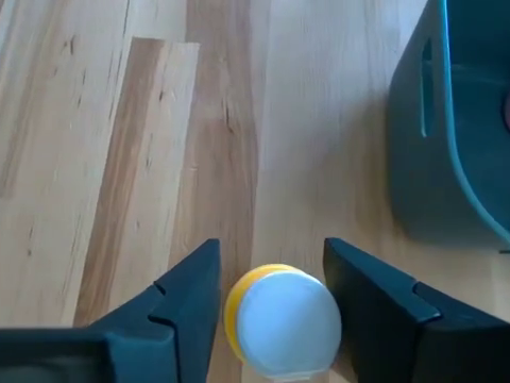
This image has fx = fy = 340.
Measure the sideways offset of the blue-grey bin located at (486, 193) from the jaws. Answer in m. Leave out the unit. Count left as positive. -0.130
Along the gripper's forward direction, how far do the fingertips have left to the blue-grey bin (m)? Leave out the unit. 0.092
